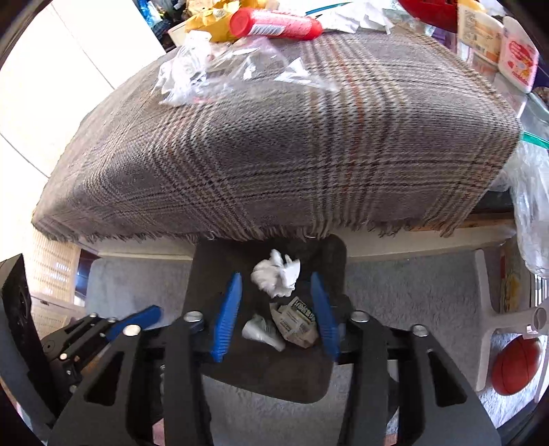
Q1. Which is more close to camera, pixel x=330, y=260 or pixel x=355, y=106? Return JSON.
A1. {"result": "pixel x=355, y=106"}

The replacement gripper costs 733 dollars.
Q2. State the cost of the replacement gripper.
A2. The replacement gripper costs 733 dollars.

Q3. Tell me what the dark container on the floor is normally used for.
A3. It is normally used for holding trash.

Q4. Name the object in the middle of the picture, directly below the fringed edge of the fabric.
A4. a dark trash bin

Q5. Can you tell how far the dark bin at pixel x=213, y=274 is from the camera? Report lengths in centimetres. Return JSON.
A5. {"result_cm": 25.1}

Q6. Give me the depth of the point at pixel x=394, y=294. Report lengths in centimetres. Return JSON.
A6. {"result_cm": 37.3}

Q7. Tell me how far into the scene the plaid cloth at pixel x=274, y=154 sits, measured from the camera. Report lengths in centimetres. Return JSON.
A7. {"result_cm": 12.7}

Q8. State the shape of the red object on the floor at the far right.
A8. round, like a ball

